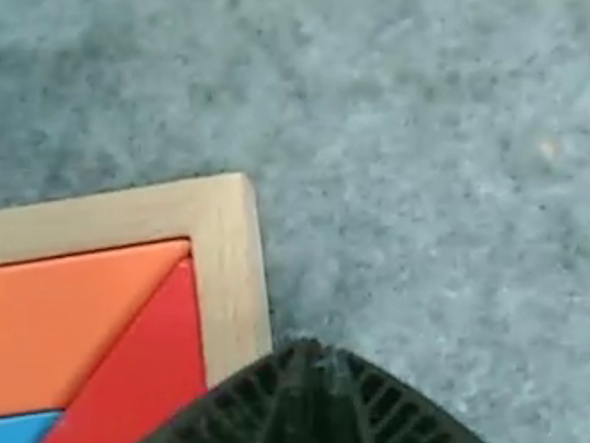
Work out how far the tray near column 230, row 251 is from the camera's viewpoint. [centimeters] The camera is separated from the tray near column 230, row 251 by 13.5cm.
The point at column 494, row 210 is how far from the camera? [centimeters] By my estimate, the point at column 494, row 210 is 13.5cm from the camera.
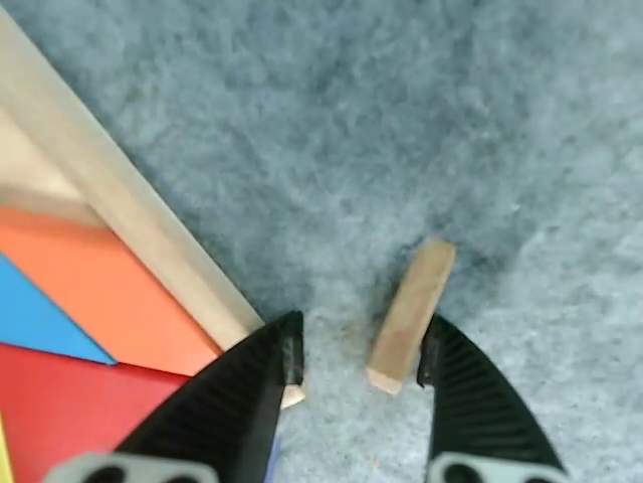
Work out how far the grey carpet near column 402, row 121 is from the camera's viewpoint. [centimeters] The camera is separated from the grey carpet near column 402, row 121 by 9.5cm.
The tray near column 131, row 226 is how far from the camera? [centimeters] By my estimate, the tray near column 131, row 226 is 10.2cm from the camera.
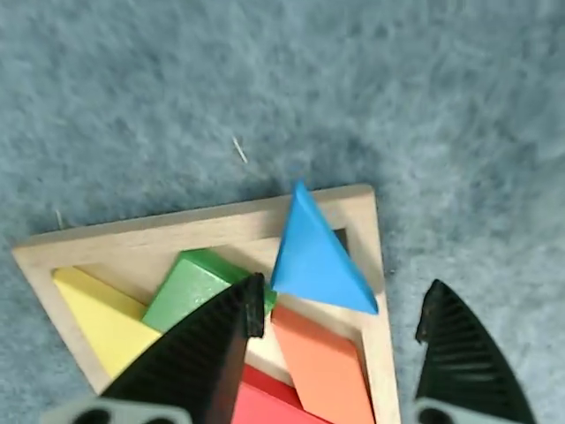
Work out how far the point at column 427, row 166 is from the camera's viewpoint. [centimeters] The camera is separated from the point at column 427, row 166 by 11.6cm.
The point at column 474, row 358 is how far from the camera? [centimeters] By my estimate, the point at column 474, row 358 is 8.8cm from the camera.
